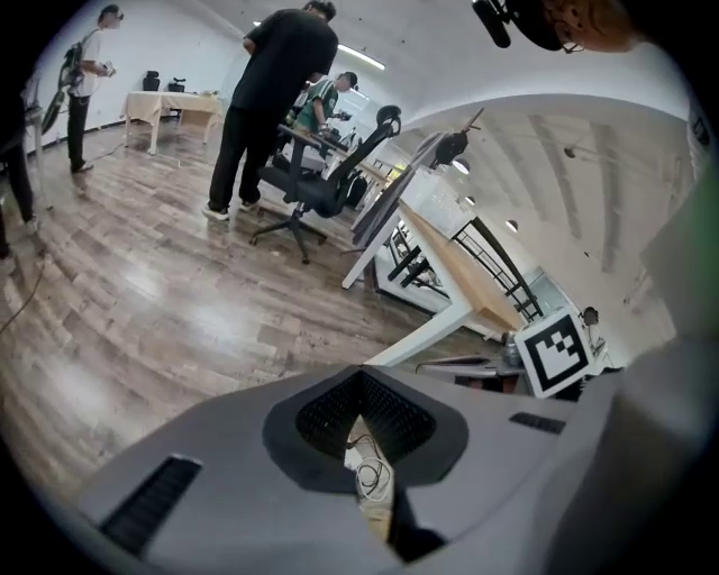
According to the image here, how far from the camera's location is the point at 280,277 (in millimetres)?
1019

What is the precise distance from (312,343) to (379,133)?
1159 mm

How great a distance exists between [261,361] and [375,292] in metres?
1.053

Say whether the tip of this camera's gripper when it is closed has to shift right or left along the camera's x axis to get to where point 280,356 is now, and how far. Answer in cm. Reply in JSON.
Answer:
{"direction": "left", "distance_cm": 37.9}

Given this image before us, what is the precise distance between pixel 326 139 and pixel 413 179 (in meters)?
1.548

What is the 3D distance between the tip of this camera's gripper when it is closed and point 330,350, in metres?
0.854

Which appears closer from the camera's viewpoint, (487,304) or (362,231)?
(487,304)

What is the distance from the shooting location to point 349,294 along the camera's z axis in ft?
4.208

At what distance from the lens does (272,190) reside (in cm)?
173.3

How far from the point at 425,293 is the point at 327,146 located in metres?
1.698

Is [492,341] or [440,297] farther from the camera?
[492,341]

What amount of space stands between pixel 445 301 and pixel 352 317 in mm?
1362

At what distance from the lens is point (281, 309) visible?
0.885 meters

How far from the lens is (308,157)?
0.953m

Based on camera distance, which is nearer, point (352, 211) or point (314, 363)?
point (314, 363)

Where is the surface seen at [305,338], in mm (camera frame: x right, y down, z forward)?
(-287, 290, 851)

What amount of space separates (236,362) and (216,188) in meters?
1.144

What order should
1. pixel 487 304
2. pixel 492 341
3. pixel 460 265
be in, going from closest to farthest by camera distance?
pixel 487 304 < pixel 460 265 < pixel 492 341

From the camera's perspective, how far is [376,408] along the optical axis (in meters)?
0.085

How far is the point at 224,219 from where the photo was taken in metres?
1.034

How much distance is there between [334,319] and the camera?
1045 mm

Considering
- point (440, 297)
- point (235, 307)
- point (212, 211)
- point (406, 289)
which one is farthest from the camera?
point (440, 297)

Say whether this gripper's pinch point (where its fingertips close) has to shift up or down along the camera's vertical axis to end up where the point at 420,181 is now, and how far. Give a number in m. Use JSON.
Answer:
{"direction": "up", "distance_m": 0.564}

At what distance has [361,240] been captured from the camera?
4.556 ft

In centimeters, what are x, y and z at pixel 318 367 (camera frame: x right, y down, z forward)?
(-20.4, 42.1, 78.6)

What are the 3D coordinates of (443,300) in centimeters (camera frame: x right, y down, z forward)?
(102.2, 20.0, 193.2)

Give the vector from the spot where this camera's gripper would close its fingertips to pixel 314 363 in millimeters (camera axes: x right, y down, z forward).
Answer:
(-234, 345, 679)
